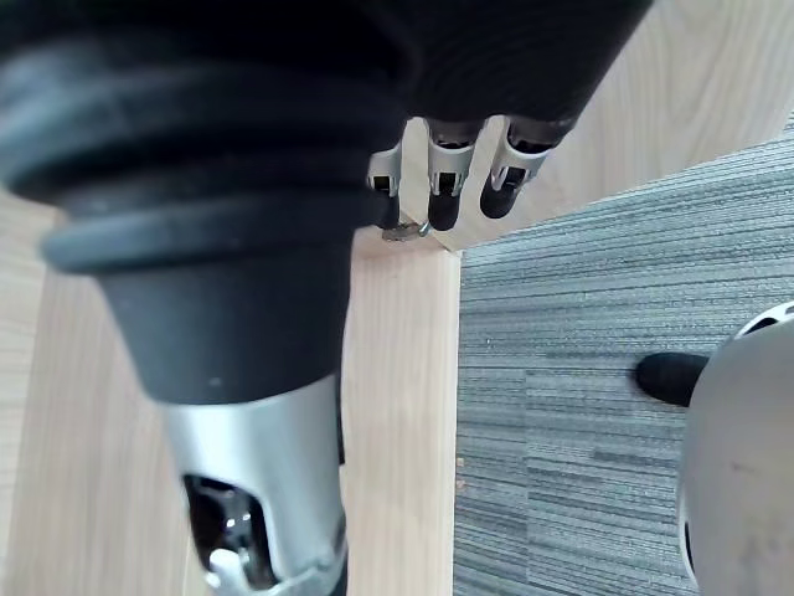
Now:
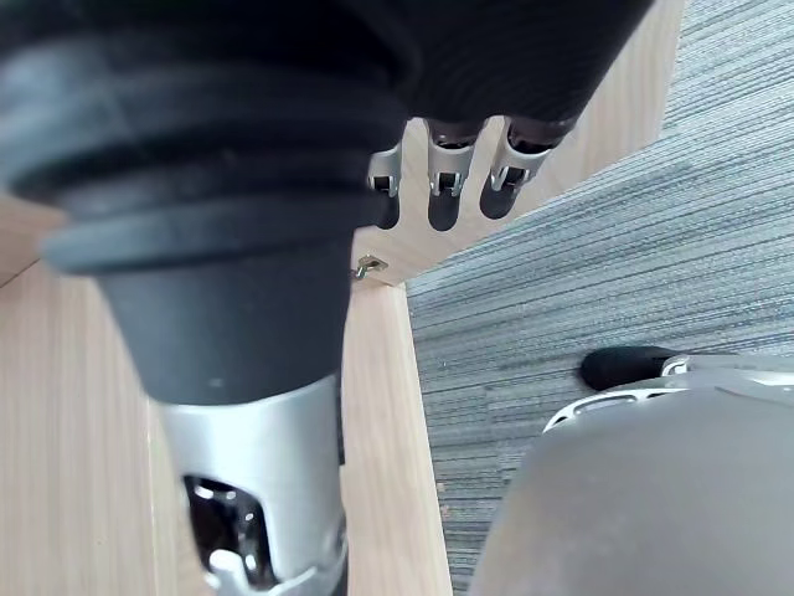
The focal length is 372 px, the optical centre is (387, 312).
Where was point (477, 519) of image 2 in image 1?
[491, 500]
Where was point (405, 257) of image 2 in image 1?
[473, 221]
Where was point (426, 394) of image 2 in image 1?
[462, 368]
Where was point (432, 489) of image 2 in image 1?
[451, 462]
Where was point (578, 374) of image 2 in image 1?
[632, 375]
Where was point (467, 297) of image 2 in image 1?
[525, 277]
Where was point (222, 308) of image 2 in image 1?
on the gripper
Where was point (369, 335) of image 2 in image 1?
[416, 298]
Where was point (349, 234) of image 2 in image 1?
on the gripper
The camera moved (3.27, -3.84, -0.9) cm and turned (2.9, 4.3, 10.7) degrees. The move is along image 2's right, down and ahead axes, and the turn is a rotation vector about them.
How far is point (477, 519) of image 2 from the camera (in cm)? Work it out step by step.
Same point in image 1: (491, 500)
Lens distortion: small
Corrected for the turn = (491, 500) rotated by (-2.9, -4.3, -10.7) degrees = (499, 499)
Shift in x = 499 - 477 = 22 px
Pixels from centre = 499 - 387 = 112 px
Depth = (focal length · move right - pixels from centre · move ahead) / shift = (372 · 3.27 - 112 · (-0.9)) / 22 = (1216.44 - (-100.8)) / 22 = 1317.24 / 22 = 59.9 cm
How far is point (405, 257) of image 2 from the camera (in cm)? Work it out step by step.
Same point in image 1: (473, 221)
Lens distortion: small
Corrected for the turn = (473, 221) rotated by (-2.9, -4.3, -10.7) degrees = (427, 230)
Shift in y = 230 - 257 = -27 px
Pixels from centre = 230 - 312 = -82 px
Depth = (focal length · move down - pixels from centre · move ahead) / shift = (372 · (-3.84) - (-82) · (-0.9)) / (-27) = (-1428.48 - 73.8) / (-27) = -1502.28 / (-27) = 55.6 cm
